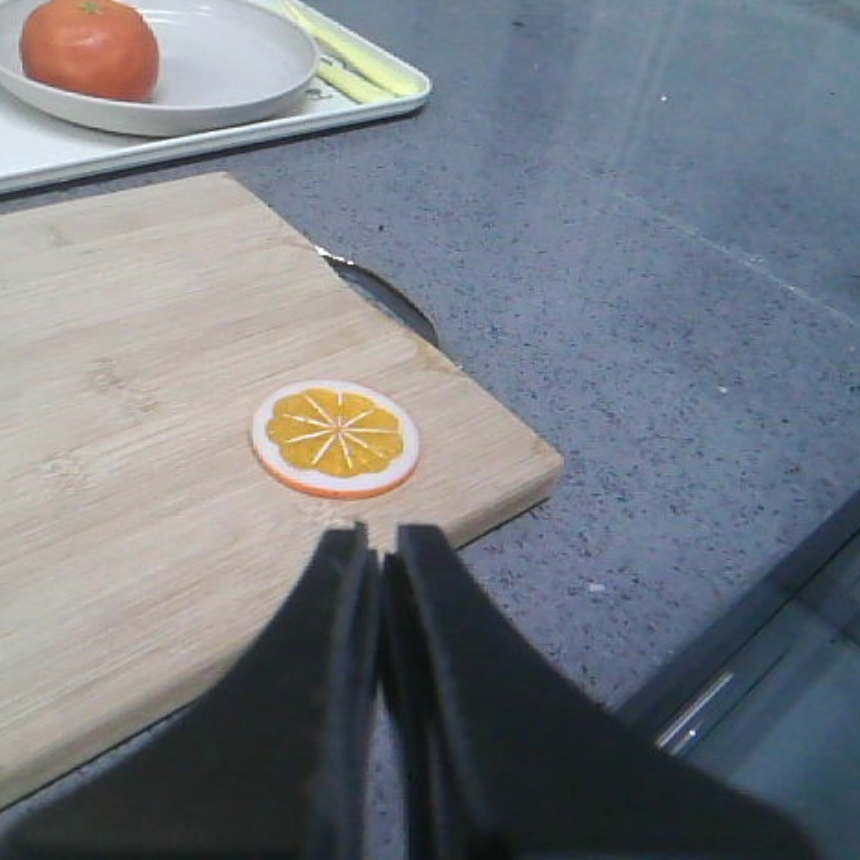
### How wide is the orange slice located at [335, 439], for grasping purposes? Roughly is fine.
~6 cm

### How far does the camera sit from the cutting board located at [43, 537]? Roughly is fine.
~27 cm

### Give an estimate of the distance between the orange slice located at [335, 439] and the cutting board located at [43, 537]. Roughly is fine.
~10 cm

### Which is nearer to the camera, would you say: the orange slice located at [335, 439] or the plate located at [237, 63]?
the orange slice

